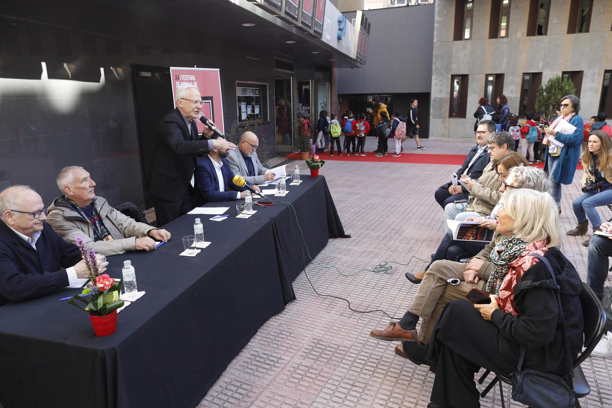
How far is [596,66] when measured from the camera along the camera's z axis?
1498cm

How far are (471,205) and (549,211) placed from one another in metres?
2.04

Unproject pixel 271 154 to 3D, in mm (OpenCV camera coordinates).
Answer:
(-1020, -1491, 11914)

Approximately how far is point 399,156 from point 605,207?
264 inches

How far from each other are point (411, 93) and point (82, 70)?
15.3 m

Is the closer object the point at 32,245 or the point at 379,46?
the point at 32,245

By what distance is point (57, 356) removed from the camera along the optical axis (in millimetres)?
1764

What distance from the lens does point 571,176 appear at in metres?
5.80

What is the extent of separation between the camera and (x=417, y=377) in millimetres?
2672

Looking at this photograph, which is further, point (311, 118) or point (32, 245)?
point (311, 118)

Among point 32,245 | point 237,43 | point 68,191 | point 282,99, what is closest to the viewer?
point 32,245

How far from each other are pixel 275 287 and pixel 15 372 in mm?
1930

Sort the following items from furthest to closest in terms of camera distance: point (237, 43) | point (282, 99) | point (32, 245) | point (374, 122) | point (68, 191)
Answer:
point (374, 122) > point (282, 99) > point (237, 43) > point (68, 191) > point (32, 245)

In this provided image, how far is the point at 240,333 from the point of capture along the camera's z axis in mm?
2900

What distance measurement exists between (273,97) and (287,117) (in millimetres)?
1843

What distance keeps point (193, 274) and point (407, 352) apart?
4.99 ft

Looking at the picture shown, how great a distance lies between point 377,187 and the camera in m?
8.37

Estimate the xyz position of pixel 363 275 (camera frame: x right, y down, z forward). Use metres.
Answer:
(0.60, 0.75, 4.20)

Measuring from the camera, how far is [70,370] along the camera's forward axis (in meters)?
1.76

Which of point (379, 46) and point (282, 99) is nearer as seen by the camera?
point (282, 99)

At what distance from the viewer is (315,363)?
9.25 ft

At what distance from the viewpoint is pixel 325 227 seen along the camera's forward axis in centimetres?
506

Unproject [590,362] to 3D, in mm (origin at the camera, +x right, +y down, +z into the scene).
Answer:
(2002, 1111, 2805)
